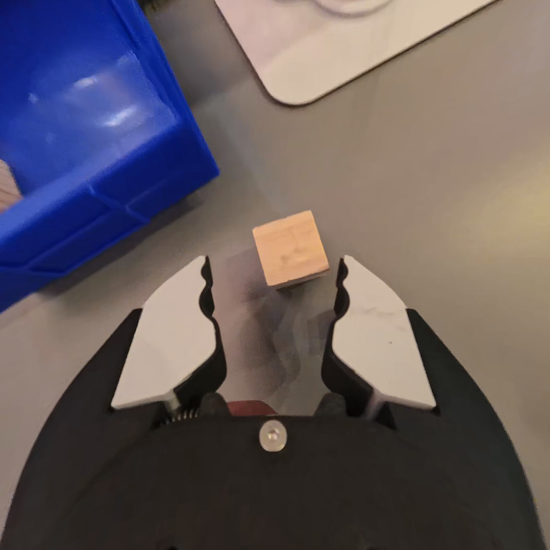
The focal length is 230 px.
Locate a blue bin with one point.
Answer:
[98,166]

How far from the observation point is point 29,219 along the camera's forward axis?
11.9 cm

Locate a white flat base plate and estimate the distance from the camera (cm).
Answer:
(342, 56), 19.2 cm

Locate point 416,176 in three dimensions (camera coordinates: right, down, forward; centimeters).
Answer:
(10.8, -7.5, 17.6)

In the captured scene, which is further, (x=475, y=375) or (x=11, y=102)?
(x=11, y=102)

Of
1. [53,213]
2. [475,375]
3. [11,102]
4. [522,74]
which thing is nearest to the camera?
[53,213]

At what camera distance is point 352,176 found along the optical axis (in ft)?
0.597

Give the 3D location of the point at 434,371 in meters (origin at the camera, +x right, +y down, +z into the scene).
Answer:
(0.046, 0.028, 0.066)

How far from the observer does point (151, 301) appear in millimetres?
91

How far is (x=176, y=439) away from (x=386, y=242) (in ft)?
0.566

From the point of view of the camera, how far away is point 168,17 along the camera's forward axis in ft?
0.731

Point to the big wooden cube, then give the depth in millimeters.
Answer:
(290, 248), 142 millimeters

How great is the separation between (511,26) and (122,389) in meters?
0.340

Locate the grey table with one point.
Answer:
(416, 184)

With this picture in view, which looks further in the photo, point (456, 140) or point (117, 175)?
point (456, 140)

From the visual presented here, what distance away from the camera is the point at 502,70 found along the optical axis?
17.7cm

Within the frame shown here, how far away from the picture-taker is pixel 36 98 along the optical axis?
196 millimetres

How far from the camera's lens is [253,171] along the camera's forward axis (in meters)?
0.193

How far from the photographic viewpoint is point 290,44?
0.199 meters

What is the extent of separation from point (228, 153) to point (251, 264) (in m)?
0.099

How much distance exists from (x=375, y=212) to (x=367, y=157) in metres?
0.045
